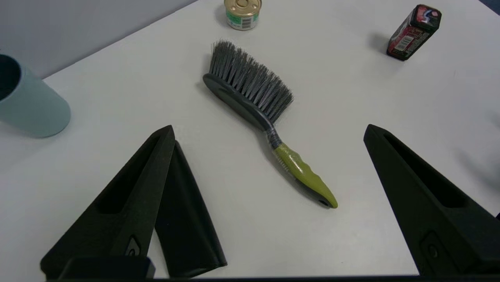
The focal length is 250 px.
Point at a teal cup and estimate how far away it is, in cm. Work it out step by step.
Position in the image: (31, 106)
Opposite edges: (6, 123), (41, 80)
Span in the image = sqrt((41 - 6)^2 + (123 - 80)^2) = 55 px
Real span ≈ 6.8 cm
Depth = focal length * real span / span in the image = 250 * 6.8 / 55 = 30.9 cm
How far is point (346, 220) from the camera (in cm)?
35.3
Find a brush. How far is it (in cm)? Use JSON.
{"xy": [253, 97], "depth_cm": 37.6}
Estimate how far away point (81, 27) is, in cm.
38.5
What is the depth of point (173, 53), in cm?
44.0
